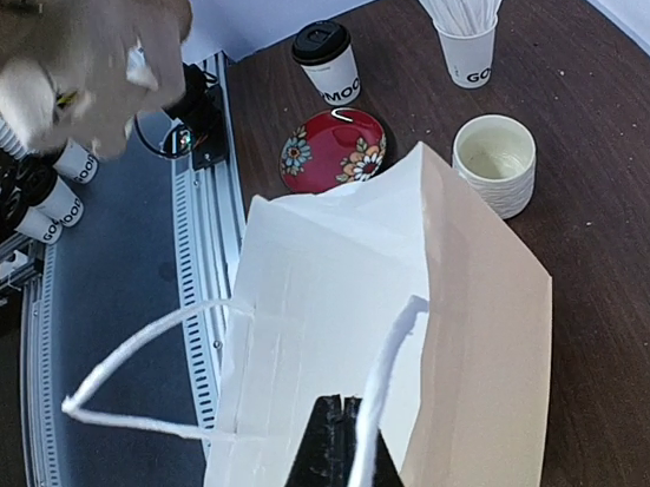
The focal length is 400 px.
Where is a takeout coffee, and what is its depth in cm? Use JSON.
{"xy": [323, 52], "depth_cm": 51.8}
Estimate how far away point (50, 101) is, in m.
0.128
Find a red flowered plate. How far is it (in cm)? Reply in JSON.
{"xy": [336, 150], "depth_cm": 57.0}
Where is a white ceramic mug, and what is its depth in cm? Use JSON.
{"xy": [493, 146], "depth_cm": 45.1}
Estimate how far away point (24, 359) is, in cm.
57.7
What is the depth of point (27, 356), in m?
0.577
